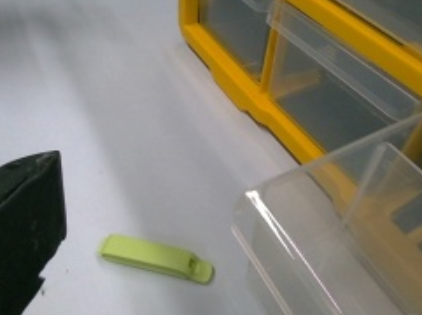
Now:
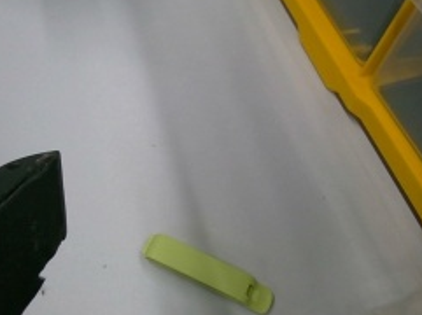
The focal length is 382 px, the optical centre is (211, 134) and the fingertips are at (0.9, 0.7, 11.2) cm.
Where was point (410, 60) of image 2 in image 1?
[295, 75]
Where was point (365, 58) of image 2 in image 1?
[260, 79]
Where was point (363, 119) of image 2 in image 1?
[269, 125]
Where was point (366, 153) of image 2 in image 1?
[277, 150]
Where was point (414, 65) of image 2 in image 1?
[300, 79]
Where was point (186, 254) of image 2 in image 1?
[135, 245]
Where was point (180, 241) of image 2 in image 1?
[129, 237]
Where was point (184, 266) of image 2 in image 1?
[135, 254]
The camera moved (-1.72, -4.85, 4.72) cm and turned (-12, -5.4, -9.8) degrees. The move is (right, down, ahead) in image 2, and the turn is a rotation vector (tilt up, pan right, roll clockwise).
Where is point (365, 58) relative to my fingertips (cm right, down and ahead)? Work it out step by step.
In image 1: (260, 79)
Lens distortion: small
With the camera's turn undone = (260, 79) rotated by (12, 5.4, 9.8) degrees = (317, 5)
Parallax in y = 5 - 58 = -53 px
Pixels from centre = 5 - 134 = -129 px
Depth = (focal length * move down - pixels from centre * move ahead) / parallax = (382 * (-4.85) - (-129) * 4.72) / (-53) = (-1852.7 - (-608.88)) / (-53) = -1243.82 / (-53) = 23.5 cm
Right of the camera = (x - centre x) * depth / focal length = (365 - 211) * 23.5 / 382 = 9.5 cm
Down from the camera = (y - centre y) * depth / focal length = (58 - 134) * 23.5 / 382 = -4.7 cm
Offset = (right, down, depth) - fingertips = (9.5, -4.7, 23.5) - (0.9, 0.7, 11.2) = (8.6, -5.4, 12.3) cm
Between the fingers? no
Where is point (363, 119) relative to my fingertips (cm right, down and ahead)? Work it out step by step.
In image 1: (269, 125)
Lens distortion: small
With the camera's turn undone = (269, 125) rotated by (12, 5.4, 9.8) degrees = (316, 57)
Parallax in y = 57 - 119 = -62 px
Pixels from centre = 57 - 134 = -77 px
Depth = (focal length * move down - pixels from centre * move ahead) / parallax = (382 * (-4.85) - (-77) * 4.72) / (-62) = (-1852.7 - (-363.44)) / (-62) = -1489.26 / (-62) = 24.0 cm
Right of the camera = (x - centre x) * depth / focal length = (363 - 211) * 24.0 / 382 = 9.5 cm
Down from the camera = (y - centre y) * depth / focal length = (119 - 134) * 24.0 / 382 = -0.9 cm
Offset = (right, down, depth) - fingertips = (9.5, -0.9, 24.0) - (0.9, 0.7, 11.2) = (8.6, -1.6, 12.8) cm
Between the fingers? no
